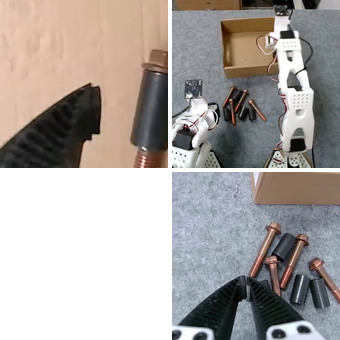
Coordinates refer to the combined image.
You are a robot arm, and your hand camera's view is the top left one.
**Question:** Is the spot at (67, 114) further back in the scene than the black sleeve at (157, 112)? Write 1 for yes and 0 for no.
**Answer:** 0

**Question:** So how far is the black sleeve at (157, 112) from the spot at (55, 155) in inches? No need to be exact.
**Answer:** 3

**Question:** What depth does the camera see the spot at (159, 74) at in inches? No need to be exact.
**Answer:** 6

**Question:** What distance is the spot at (137, 41) from the camera at in inches? No need to be exact.
**Answer:** 7

**Question:** Is the camera more than 2 inches away from the spot at (55, 155)? Write 1 for yes and 0 for no.
**Answer:** 1

